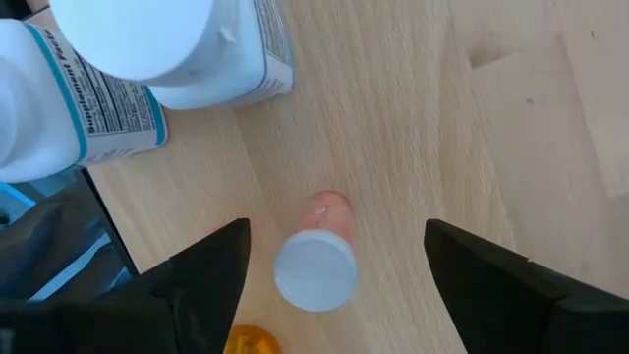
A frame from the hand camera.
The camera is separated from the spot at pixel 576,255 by 7.7 inches.
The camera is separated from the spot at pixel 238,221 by 3.9 inches.
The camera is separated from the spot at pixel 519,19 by 6.7 inches.
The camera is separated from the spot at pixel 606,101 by 6.8 inches.
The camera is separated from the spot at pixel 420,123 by 5.8 inches.
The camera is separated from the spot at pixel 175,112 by 6.2 inches.
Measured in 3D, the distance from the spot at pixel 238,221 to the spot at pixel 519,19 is 7.1 inches.
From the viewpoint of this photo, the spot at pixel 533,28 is 6.7 inches away.
